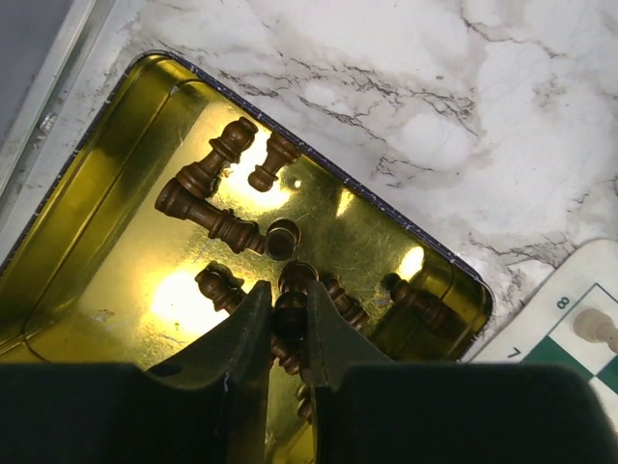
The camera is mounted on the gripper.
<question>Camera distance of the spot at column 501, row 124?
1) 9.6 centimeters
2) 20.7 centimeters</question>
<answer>2</answer>
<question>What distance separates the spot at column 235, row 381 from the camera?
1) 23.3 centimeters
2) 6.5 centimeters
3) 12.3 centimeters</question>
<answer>2</answer>
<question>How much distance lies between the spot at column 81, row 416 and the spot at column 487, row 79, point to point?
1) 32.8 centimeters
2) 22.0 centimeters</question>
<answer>2</answer>
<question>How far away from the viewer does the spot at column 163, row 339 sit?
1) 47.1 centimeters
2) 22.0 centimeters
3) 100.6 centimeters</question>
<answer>2</answer>
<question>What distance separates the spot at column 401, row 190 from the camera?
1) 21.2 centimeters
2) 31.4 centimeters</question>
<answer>1</answer>
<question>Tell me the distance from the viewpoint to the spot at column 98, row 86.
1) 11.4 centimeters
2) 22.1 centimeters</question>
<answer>2</answer>
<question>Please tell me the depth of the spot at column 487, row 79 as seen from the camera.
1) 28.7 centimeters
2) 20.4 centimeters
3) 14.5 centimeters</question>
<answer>2</answer>
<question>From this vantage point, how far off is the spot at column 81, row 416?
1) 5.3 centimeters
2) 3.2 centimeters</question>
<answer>2</answer>
